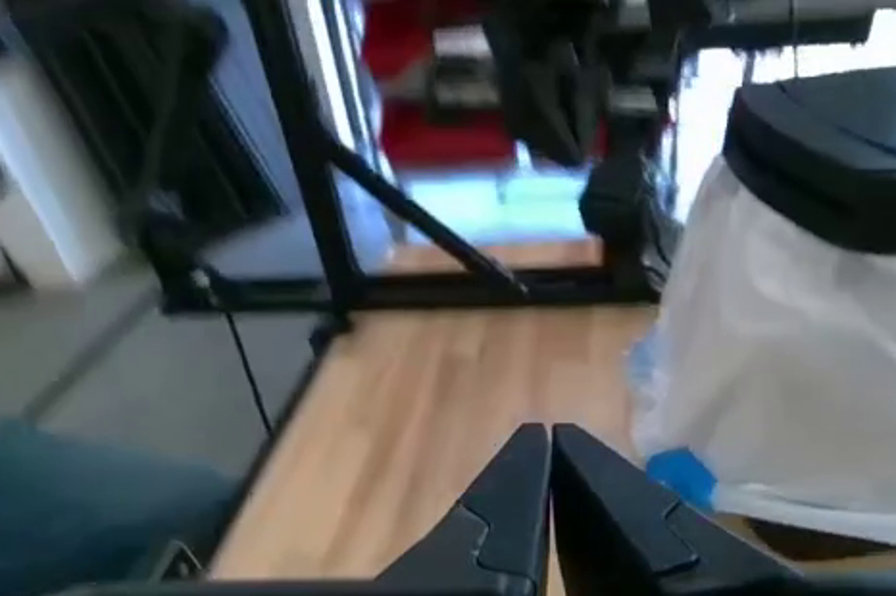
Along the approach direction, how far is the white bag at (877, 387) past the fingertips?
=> Still 20.3 cm.
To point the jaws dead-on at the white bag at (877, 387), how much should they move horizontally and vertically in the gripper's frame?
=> The gripper should go 19.1 cm right and 7.9 cm down.
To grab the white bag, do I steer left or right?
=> For the white bag, it's right.
